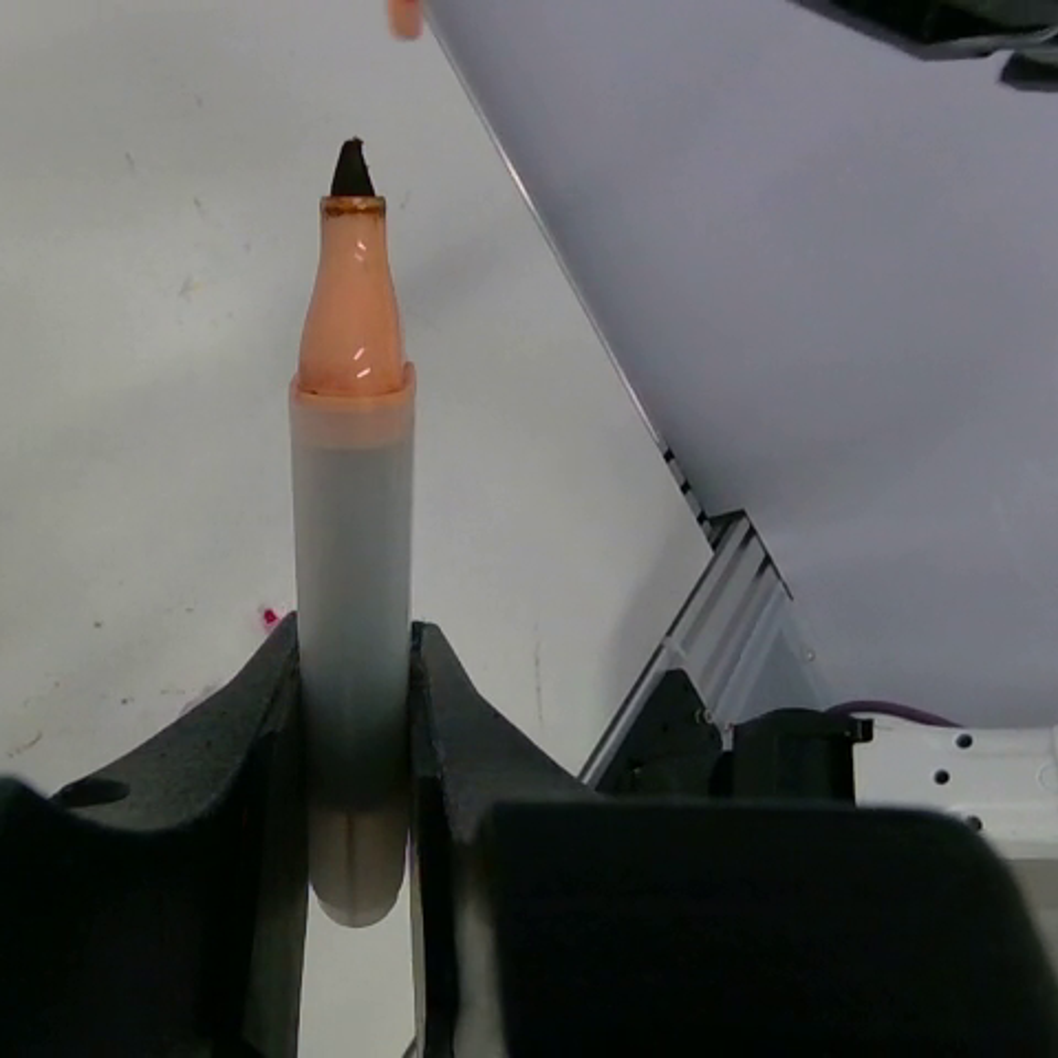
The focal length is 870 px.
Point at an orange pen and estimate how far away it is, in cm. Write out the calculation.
Position in the image: (353, 488)
Edge pixels: (294, 532), (411, 534)
Span in the image = √((411 − 294)² + (534 − 532)²) = 117 px
True span ≈ 1.4 cm
Depth = focal length × true span ÷ span in the image = 870 × 1.4 ÷ 117 = 10.4 cm
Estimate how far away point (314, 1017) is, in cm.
7.6
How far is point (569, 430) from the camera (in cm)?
57.9
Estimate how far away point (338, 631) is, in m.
0.104
